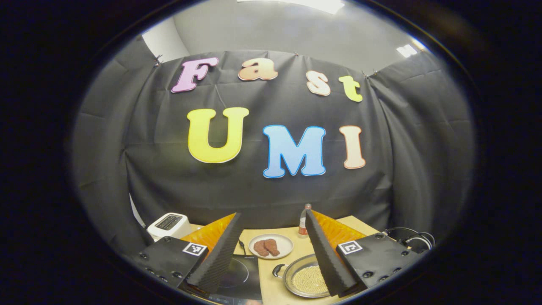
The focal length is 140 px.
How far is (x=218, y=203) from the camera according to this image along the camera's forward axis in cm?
67.8

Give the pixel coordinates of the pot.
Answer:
[302,280]

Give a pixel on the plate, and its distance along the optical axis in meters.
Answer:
(283, 242), 0.547 meters

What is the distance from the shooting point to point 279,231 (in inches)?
26.16

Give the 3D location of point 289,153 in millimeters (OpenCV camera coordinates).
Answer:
(103, -2, 736)

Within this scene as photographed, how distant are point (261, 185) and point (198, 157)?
0.384m

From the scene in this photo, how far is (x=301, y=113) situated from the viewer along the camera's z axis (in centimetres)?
76.6

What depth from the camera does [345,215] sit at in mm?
732

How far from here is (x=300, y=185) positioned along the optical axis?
73.5 cm

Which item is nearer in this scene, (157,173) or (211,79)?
(157,173)

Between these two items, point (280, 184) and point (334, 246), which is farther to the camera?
point (280, 184)

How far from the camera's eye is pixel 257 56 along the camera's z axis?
0.826 meters

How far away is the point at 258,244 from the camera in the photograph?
52.3 centimetres

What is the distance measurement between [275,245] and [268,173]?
435mm

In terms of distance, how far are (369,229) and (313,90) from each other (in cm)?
107.0

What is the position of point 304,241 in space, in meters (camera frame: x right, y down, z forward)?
(0.174, 0.517, 0.547)

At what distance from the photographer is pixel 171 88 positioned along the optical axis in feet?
2.168

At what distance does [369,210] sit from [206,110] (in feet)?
4.413

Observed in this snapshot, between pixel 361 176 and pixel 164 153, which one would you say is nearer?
pixel 164 153
